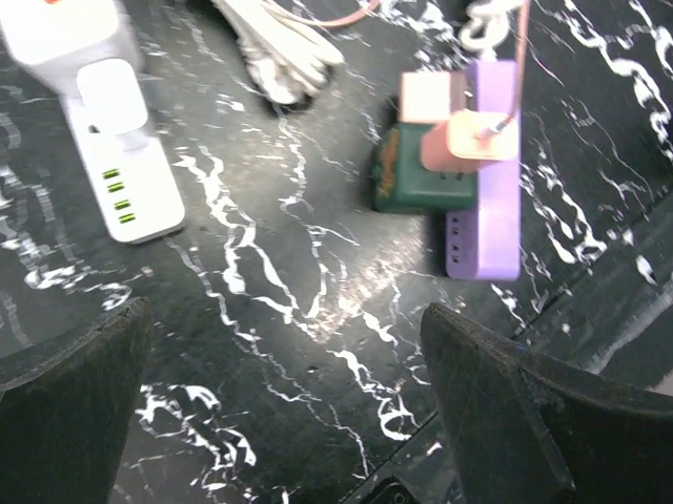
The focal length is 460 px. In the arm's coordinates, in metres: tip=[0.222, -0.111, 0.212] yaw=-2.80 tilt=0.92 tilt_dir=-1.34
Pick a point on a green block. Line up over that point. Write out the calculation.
Green block: at (413, 189)
Spot straight below the gripper: (251, 287)
Error right in the picture ≈ 0.102 m
Error up in the picture ≈ 0.067 m
Picture right, in the arm's axes = (cos(yaw), sin(yaw)) = (cos(-2.80), sin(-2.80)) = (-0.942, -0.335)
Picture up, in the arm's axes = (-sin(yaw), cos(yaw)) = (0.335, -0.942)
Move = error right × picture right + error up × picture up = 0.102 × (-0.942, -0.335) + 0.067 × (0.335, -0.942) = (-0.074, -0.097) m
Goal = tip + move = (0.222, -0.111) + (-0.074, -0.097) = (0.148, -0.208) m
Length of the move = √((-0.074)² + (-0.097)²) = 0.122 m
Lined up before moving (within 0.02 m)? 0.122 ≥ 0.02, so no
